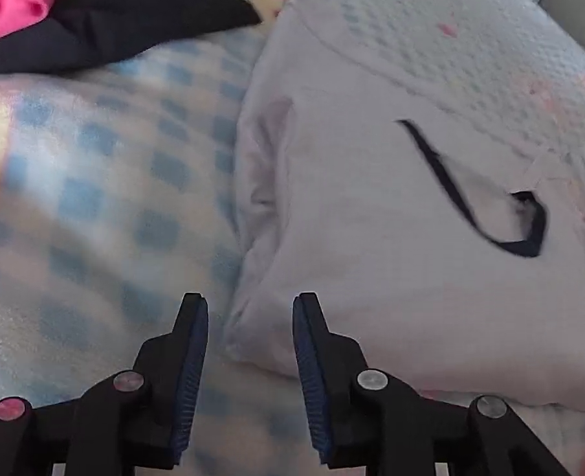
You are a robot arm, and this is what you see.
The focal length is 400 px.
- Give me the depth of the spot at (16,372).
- approximately 8.8 cm
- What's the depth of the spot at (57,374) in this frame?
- approximately 9.9 cm
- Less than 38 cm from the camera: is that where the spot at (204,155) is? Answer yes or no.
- yes
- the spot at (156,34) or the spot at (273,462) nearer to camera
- the spot at (273,462)
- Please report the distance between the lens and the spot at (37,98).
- approximately 13.7 cm
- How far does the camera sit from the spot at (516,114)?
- approximately 46.5 cm
